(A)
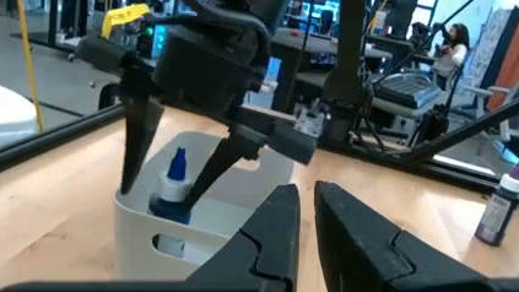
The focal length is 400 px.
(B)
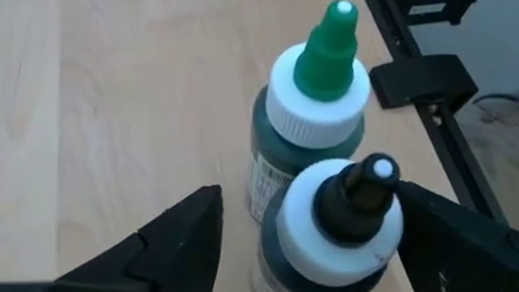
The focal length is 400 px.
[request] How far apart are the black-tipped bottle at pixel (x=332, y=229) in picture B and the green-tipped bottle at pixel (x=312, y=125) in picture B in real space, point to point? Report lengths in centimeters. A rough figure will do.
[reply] 3
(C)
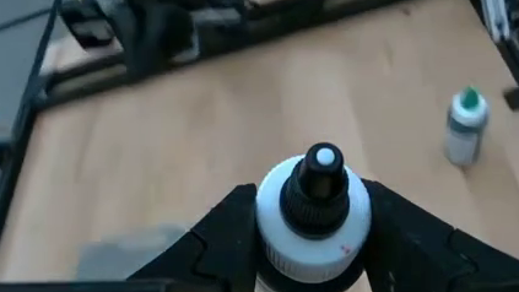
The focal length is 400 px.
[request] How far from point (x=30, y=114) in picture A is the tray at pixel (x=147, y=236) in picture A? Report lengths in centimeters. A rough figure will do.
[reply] 109
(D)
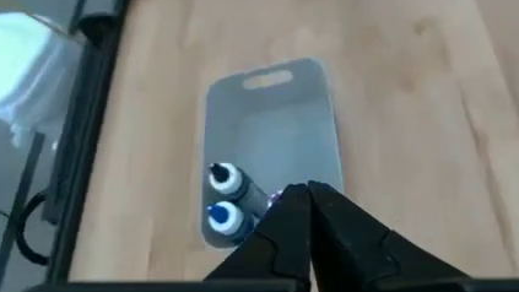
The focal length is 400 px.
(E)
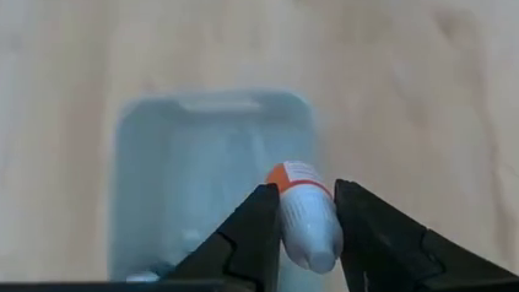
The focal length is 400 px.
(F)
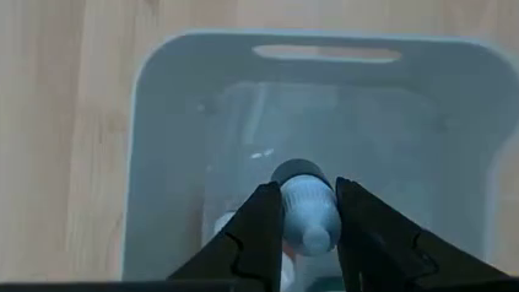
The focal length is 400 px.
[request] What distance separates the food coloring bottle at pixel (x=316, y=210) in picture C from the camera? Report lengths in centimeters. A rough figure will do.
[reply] 8
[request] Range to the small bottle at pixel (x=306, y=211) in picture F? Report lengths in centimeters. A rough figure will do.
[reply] 9
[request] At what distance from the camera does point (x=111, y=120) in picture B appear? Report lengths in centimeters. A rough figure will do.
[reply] 20
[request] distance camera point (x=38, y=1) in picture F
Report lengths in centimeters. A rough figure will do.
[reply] 24
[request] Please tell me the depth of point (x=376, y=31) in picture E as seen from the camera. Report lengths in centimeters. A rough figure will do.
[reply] 33
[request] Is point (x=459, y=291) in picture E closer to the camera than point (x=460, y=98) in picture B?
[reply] yes
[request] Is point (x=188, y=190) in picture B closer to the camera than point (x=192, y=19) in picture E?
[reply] yes
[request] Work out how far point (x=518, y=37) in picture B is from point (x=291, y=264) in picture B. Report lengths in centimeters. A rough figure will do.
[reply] 137
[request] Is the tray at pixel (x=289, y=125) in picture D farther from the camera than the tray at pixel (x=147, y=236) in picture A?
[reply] yes
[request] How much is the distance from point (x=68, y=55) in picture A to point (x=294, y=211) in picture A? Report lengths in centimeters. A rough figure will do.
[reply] 484
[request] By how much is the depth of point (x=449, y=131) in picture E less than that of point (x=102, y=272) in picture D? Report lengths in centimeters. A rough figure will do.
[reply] 18
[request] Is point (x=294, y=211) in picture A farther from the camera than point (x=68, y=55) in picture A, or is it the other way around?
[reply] point (x=68, y=55) in picture A
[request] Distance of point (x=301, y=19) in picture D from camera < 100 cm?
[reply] yes
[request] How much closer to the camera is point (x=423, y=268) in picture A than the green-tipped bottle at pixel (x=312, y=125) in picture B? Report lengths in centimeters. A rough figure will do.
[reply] 4
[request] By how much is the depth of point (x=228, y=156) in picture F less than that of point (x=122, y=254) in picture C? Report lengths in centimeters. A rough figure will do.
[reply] 21
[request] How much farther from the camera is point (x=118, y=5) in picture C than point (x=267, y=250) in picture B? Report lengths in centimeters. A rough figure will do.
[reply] 27
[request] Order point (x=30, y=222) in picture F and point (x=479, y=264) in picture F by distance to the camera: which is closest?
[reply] point (x=479, y=264) in picture F
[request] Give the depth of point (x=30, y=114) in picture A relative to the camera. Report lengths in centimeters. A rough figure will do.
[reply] 120
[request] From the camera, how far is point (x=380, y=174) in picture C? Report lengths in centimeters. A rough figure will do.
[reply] 45
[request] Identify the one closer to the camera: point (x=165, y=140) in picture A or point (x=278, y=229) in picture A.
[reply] point (x=278, y=229) in picture A
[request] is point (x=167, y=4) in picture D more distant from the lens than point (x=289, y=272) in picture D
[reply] yes
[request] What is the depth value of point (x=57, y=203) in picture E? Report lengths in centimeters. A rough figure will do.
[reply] 36
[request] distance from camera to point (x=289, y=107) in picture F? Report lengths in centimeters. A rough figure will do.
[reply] 21
